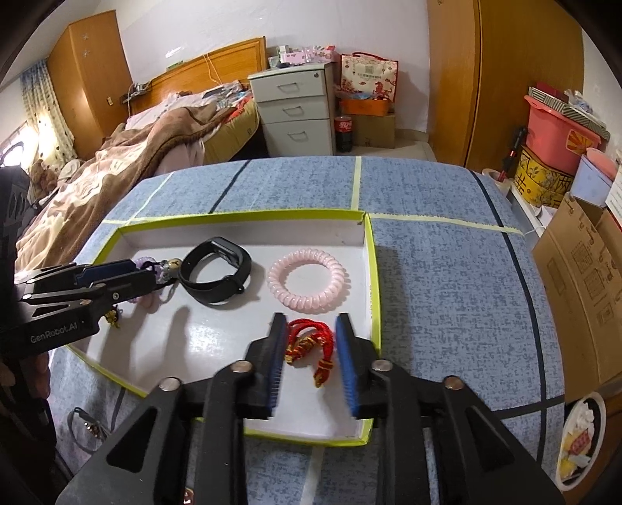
Prompt: What's the 3D distance the surface at (291, 437) to the surface at (273, 265)?
Response: 12.2 centimetres

Prompt: Estimate the camera's range to the surface at (107, 253).
Response: 20.1 centimetres

Prompt: Seen from the camera, which is farther off, the surface at (425, 391) or the surface at (273, 265)?
Response: the surface at (273, 265)

Prompt: Distance from camera to the surface at (300, 81): does it exceed 200 centimetres?
Response: no

Prompt: How far is the surface at (291, 437) from where the picture was taken?
Response: 8.3 centimetres

